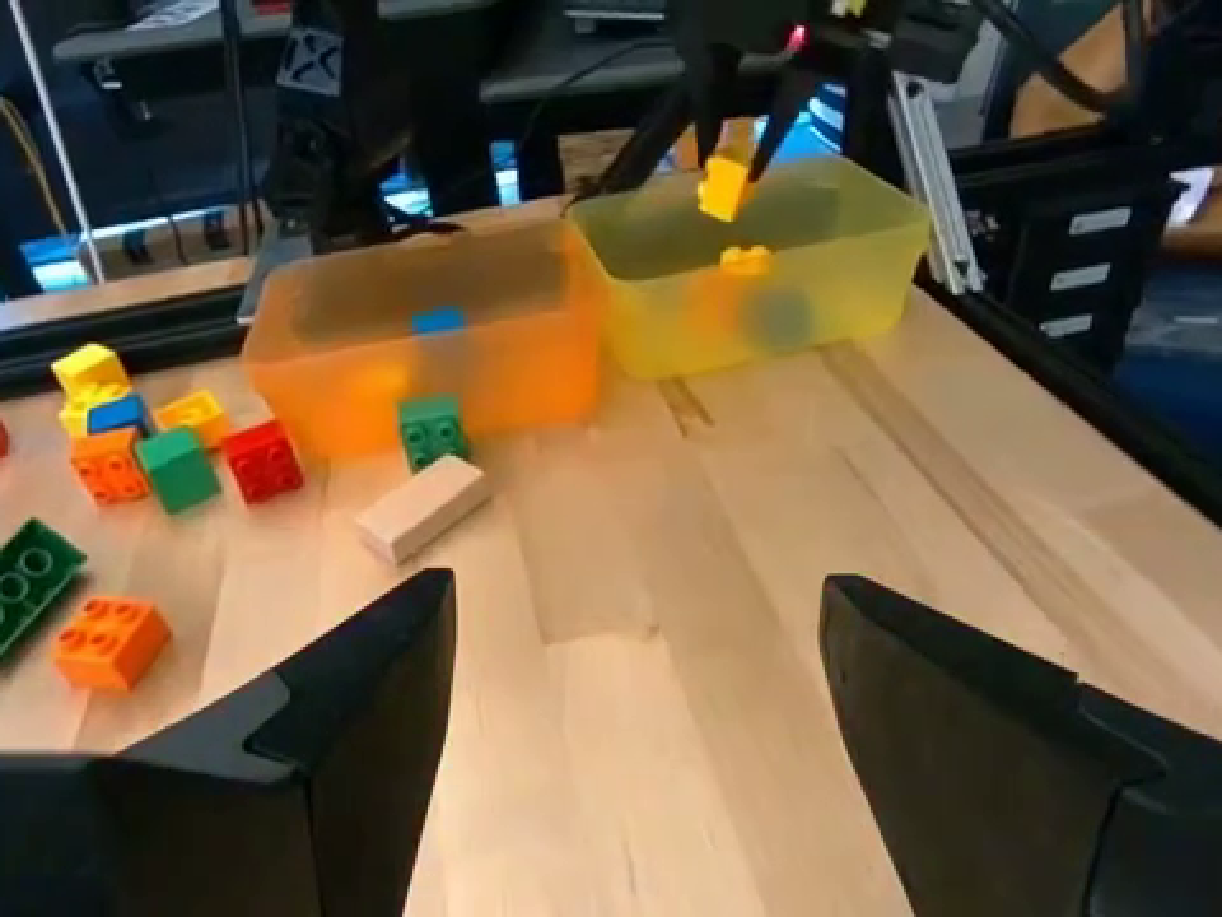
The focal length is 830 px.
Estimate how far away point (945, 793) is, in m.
0.076
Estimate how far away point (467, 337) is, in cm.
41.5
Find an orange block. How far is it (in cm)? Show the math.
Pixel: (113, 638)
Edge pixels: (78, 684), (142, 602)
Apparent size = √((142 − 78)² + (684 − 602)²) = 104 px
Real size ≈ 4.1 cm
Depth = focal length × real size ÷ apparent size = 830 × 4.1 ÷ 104 = 32.7 cm
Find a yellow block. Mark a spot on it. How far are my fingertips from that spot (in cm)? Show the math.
Where the fingertips would meet: at (618, 611), depth ≈ 11.0 cm
Yellow block: at (90, 368), depth ≈ 51.4 cm
Forward = object depth − fingertip depth = 51.4 − 11.0 = 40.4 cm
Right of the fingertips ≈ -29.4 cm
Down from the fingertips ≈ -8.1 cm
Straight-line distance = √(forward² + right² + down²) = √(40.4² + (-29.4)² + (-8.1)²) = 50.6 cm
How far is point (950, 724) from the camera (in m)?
0.075
